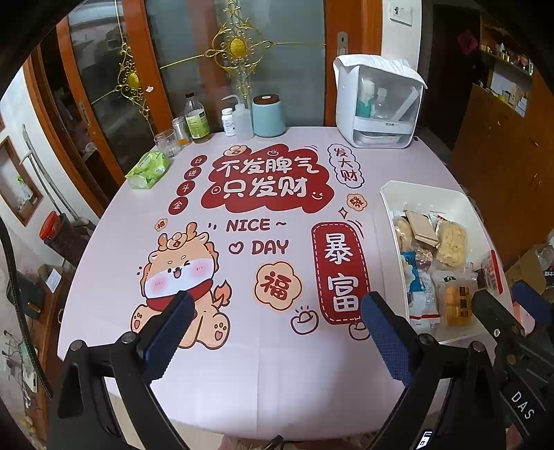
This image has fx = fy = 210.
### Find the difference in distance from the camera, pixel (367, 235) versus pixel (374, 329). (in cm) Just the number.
31.3

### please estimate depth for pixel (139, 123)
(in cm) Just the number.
72.2

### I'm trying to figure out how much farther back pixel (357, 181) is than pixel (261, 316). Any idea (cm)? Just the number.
18.1

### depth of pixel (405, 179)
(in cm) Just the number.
50.6

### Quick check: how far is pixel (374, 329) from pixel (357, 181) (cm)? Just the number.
48.3

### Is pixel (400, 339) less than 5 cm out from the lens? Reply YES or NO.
NO

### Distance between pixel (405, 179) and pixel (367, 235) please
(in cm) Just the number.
25.9

